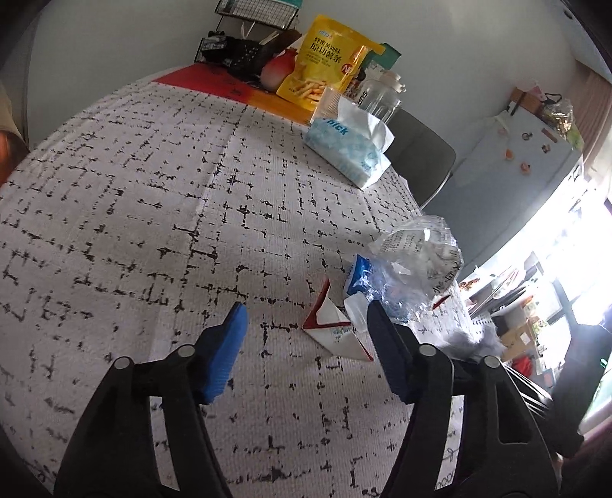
Query: At what distance from the camera does the torn red-and-white carton at 332,329 appear?
Result: ~18.6 centimeters
Query: Could you estimate how far the point at 308,292 is from the camera?
Result: ~19.9 centimeters
Query: Guess how far the point at 419,376 is from the lens.
Result: ~6.5 centimeters
Query: Could you estimate how far the point at 210,101 is from the camera?
Result: ~36.1 centimeters
Query: The point at 486,171 nearer to the lens than the point at 156,310?
Result: no
Query: Could you work out the distance between the point at 308,292 and the torn red-and-white carton at 332,329?
Result: ~3.8 centimeters
Query: what depth is the point at 113,338 at
Result: ~10.0 centimeters
Query: Would you say the point at 290,90 lies more than 40 centimeters from where the camera is?
Result: yes
